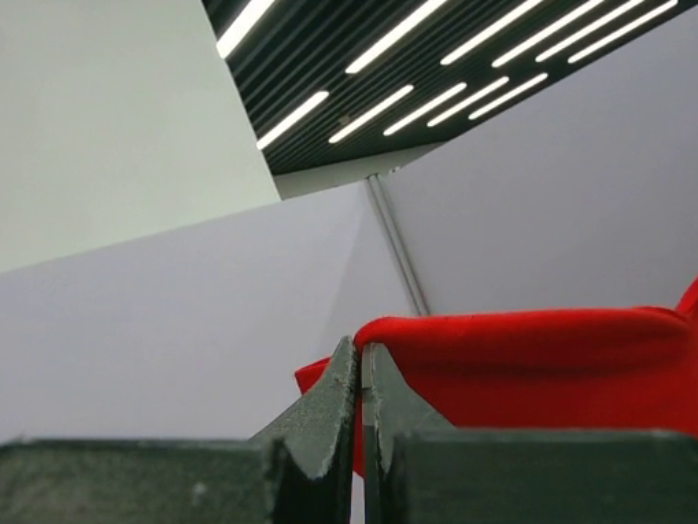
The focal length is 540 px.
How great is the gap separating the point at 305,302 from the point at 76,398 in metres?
0.438

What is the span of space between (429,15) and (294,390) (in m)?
3.169

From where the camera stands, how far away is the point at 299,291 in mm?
1077

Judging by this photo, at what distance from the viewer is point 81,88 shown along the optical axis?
995mm

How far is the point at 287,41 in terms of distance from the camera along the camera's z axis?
325.3 centimetres

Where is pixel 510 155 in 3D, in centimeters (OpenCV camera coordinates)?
(30.8, -20.2, 101.8)

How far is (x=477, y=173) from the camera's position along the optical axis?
1.081 meters

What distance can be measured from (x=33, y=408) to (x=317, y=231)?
23.63 inches

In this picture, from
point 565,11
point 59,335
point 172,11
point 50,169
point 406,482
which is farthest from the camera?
point 565,11

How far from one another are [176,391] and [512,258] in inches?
26.47

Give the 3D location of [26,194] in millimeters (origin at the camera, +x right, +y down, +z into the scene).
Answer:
(-529, -111, 907)

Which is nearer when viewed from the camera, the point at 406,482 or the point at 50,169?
the point at 406,482

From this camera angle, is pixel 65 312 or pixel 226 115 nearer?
pixel 65 312

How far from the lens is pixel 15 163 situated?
0.907 meters

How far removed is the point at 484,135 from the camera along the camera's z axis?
1.050 meters

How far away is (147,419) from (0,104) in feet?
1.858

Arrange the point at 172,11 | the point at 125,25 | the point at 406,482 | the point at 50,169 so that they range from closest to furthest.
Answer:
the point at 406,482, the point at 50,169, the point at 125,25, the point at 172,11

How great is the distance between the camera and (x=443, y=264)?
3.929ft

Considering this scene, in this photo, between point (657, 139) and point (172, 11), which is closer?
point (657, 139)

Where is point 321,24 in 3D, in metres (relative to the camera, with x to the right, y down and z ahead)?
(-0.158, -1.395, 3.210)

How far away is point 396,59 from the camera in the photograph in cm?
400.4

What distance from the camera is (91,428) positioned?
793 millimetres

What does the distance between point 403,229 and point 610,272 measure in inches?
18.94
